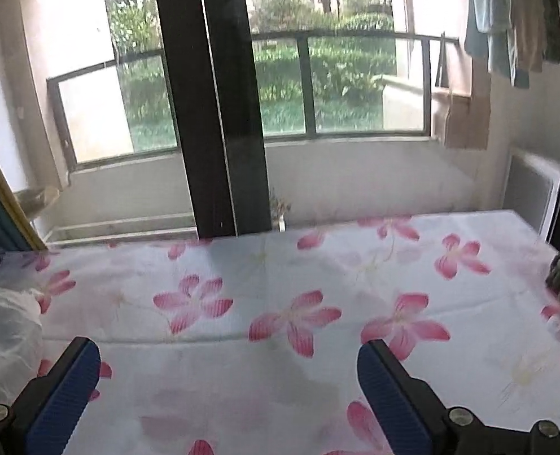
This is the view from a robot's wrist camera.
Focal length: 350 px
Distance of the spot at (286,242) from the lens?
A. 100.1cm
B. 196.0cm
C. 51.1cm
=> C. 51.1cm
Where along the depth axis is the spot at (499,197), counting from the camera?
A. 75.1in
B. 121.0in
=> A. 75.1in
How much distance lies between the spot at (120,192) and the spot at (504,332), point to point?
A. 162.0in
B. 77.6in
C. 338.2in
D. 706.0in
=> B. 77.6in
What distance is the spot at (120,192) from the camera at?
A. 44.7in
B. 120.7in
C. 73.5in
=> C. 73.5in
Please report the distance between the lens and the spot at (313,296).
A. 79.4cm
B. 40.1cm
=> B. 40.1cm
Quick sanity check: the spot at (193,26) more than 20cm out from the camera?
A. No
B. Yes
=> B. Yes
